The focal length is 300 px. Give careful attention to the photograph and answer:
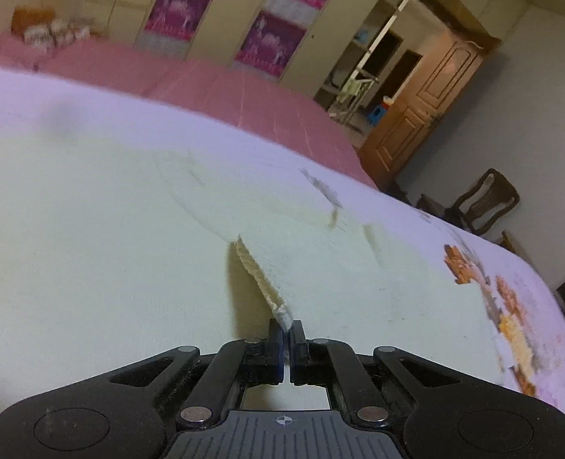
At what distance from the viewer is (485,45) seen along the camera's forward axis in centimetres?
186.3

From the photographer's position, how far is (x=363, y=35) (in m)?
2.133

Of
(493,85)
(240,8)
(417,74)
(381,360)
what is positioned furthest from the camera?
(417,74)

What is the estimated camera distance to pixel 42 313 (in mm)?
97

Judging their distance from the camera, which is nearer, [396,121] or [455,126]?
[455,126]

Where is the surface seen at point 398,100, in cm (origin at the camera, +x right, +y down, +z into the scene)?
(126.4, -145.4, 293.6)

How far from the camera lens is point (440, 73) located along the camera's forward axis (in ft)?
7.781

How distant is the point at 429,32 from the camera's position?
3.770 m

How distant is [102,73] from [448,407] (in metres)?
1.370

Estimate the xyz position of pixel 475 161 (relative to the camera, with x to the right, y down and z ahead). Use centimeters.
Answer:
(163.2, -61.0, 212.7)

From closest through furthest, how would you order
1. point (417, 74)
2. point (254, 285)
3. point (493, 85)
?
1. point (254, 285)
2. point (493, 85)
3. point (417, 74)

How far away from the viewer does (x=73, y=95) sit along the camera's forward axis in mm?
207

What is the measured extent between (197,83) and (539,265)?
7.471 feet

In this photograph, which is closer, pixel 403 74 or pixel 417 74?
pixel 417 74

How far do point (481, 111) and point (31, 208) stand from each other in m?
2.965

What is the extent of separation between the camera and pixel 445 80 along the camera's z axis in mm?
2290

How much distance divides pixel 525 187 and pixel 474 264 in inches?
78.71

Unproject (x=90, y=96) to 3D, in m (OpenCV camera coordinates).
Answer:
(-0.178, -0.129, 0.219)

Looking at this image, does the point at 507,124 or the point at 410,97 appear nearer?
the point at 507,124

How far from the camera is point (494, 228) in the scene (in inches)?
73.19

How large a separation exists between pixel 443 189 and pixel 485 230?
61.3 cm

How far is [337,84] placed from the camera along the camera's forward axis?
2.541m

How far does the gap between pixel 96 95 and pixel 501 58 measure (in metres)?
3.155
